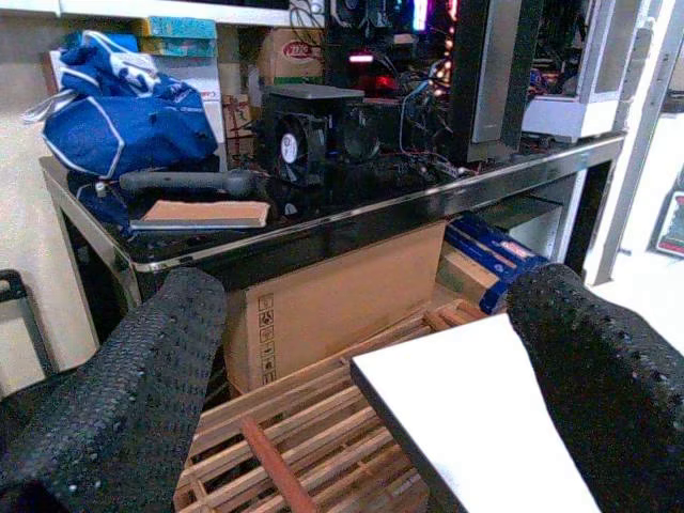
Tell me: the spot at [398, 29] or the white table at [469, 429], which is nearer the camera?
The white table at [469, 429].
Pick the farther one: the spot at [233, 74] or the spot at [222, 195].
The spot at [233, 74].
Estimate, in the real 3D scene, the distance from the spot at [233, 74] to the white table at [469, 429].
1124 mm.
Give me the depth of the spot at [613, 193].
1356 mm.
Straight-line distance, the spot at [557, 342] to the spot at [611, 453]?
21 mm.
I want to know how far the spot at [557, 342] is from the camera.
83 mm.
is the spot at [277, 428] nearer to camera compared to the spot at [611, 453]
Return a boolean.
False
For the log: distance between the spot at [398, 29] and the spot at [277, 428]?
841 mm.
